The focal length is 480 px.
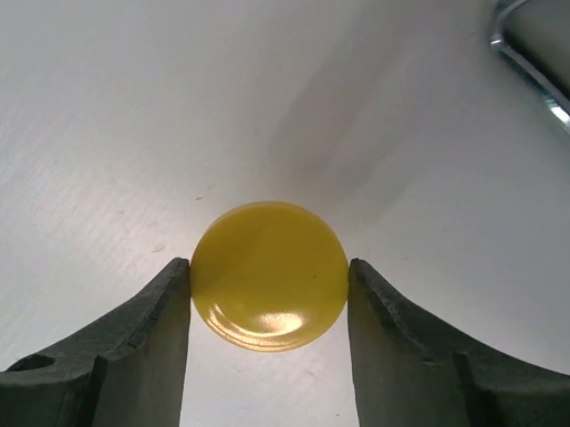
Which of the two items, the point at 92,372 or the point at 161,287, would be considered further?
the point at 161,287

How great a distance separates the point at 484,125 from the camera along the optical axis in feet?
0.58

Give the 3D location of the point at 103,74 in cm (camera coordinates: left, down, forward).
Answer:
(6.7, -5.2, 17.5)

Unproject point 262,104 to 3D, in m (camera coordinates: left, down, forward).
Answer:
(0.008, -0.040, 0.177)

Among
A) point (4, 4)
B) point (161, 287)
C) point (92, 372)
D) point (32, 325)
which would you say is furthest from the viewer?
point (32, 325)

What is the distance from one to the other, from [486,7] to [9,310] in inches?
8.72

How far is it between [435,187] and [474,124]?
27 mm

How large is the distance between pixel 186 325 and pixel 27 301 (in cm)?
11.6

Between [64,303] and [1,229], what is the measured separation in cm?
3.9

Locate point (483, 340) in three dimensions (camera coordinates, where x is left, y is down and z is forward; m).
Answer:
(-0.081, 0.052, 0.197)

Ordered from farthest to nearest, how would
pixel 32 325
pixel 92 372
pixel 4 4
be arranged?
1. pixel 32 325
2. pixel 4 4
3. pixel 92 372

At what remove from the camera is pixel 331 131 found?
17.8 centimetres

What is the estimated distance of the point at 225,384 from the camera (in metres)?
0.20

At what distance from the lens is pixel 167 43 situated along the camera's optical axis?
172mm

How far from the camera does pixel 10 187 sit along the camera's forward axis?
0.19m

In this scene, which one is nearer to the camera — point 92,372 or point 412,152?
point 92,372

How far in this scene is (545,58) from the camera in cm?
16.9

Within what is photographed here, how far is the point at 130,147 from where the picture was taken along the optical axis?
0.596 feet

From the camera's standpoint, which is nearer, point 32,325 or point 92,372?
point 92,372

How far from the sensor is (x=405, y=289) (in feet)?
0.63

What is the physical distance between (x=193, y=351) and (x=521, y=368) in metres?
0.15

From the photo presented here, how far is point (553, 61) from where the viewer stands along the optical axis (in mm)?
170

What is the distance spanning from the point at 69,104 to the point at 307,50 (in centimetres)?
9.1
